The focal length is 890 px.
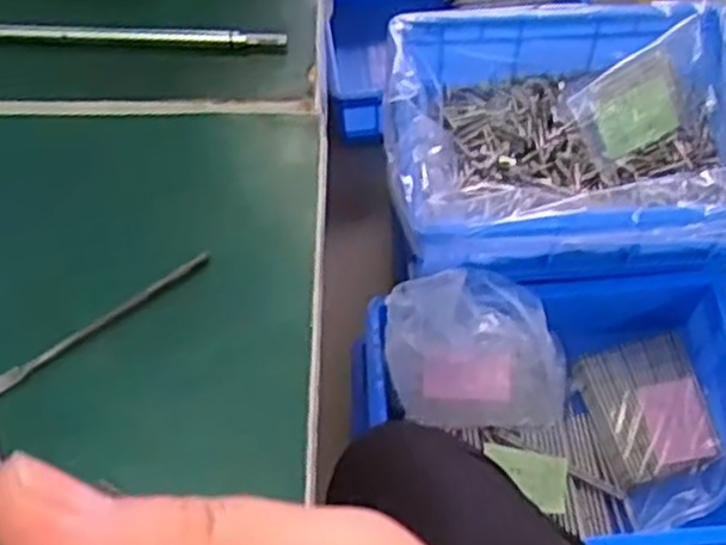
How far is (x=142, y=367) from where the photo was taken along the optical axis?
36.9 cm

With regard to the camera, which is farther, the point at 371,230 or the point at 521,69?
the point at 371,230

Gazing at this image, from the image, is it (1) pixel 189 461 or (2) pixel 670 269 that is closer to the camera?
(1) pixel 189 461

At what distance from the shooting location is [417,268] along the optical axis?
911 millimetres

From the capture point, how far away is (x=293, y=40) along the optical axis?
17.82 inches

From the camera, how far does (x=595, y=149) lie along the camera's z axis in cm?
97.5

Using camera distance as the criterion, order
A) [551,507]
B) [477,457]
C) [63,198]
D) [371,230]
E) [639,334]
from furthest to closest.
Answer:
1. [371,230]
2. [639,334]
3. [551,507]
4. [477,457]
5. [63,198]

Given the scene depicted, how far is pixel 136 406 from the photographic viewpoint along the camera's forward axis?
1.185ft

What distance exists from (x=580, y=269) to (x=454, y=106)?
0.807ft

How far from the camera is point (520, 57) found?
103.3 cm

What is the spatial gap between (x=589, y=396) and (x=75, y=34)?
0.70 metres

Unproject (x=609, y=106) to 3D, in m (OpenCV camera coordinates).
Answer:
(0.266, -0.178, 0.959)

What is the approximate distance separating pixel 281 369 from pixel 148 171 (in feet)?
0.40

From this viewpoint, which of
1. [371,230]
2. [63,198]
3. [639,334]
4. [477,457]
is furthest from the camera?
[371,230]

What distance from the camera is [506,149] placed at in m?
1.01

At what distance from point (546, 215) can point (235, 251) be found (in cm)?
53.4

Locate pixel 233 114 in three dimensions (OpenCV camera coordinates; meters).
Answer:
(-0.060, -0.074, 0.434)

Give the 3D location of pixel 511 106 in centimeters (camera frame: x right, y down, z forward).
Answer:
(17.3, -19.0, 103.6)

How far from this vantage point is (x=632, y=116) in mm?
963

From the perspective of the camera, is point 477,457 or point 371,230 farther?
point 371,230

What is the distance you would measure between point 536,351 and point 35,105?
0.51m

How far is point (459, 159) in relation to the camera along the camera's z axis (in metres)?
1.02
